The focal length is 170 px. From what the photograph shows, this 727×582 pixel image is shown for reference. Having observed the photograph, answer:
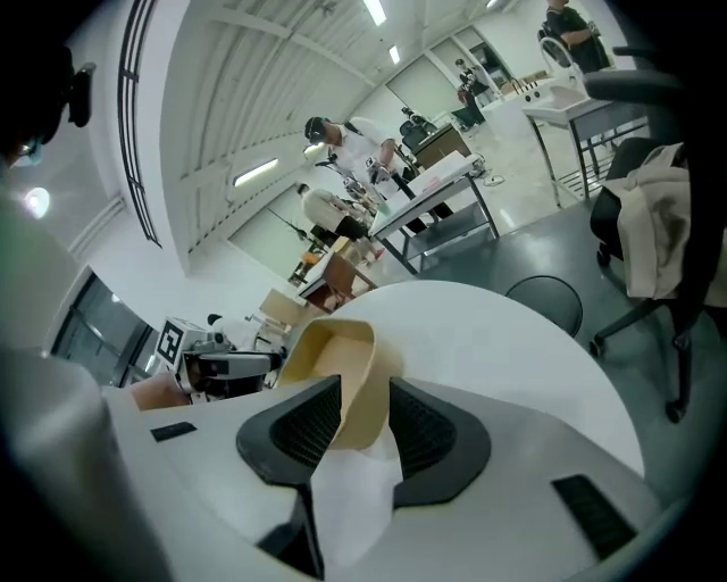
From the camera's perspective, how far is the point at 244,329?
2.270 meters

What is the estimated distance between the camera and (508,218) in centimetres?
115.4

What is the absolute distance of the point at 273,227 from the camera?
4256 millimetres

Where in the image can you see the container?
(336, 357)

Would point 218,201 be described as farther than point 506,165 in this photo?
Yes

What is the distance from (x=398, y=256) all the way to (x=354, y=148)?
2.991ft

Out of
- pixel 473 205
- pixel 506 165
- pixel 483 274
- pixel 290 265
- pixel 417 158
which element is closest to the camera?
pixel 483 274

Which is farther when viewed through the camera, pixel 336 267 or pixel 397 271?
pixel 397 271

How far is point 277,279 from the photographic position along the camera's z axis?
394.8 cm

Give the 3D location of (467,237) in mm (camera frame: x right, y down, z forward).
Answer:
(811, -452, 1218)

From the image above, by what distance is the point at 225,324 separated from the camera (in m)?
2.090

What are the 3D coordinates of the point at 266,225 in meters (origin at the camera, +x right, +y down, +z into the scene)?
(-2.690, -1.852, 4.127)

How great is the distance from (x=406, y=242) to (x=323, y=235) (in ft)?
13.446

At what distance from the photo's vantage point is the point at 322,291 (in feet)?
6.703

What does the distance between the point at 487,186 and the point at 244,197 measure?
4.839 m

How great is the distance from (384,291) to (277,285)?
423.2cm

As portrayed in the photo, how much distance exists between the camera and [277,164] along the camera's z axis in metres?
3.518

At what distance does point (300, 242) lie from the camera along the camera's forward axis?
473.6 cm
